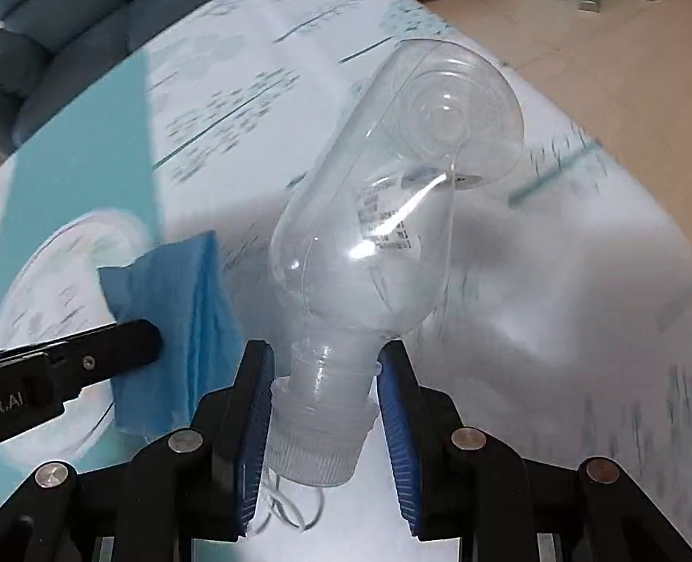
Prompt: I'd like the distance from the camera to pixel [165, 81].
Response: 0.357 m

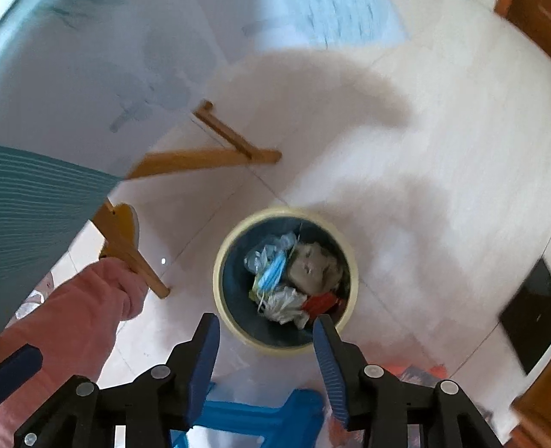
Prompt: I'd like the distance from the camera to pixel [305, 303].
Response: 0.572 m

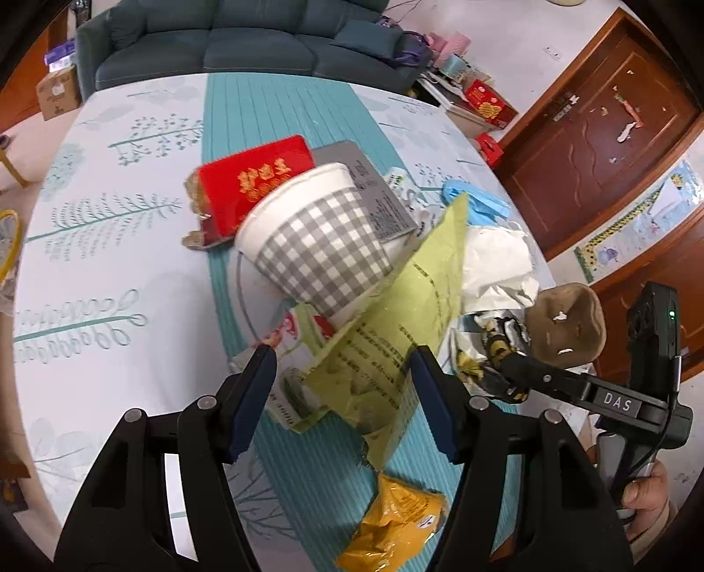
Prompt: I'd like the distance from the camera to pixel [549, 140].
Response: 1.430 m

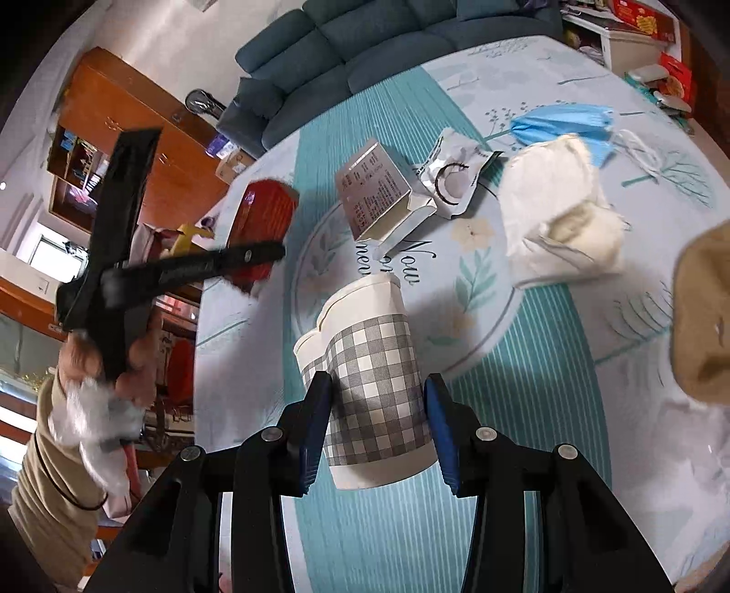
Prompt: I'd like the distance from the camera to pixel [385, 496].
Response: 0.141 m

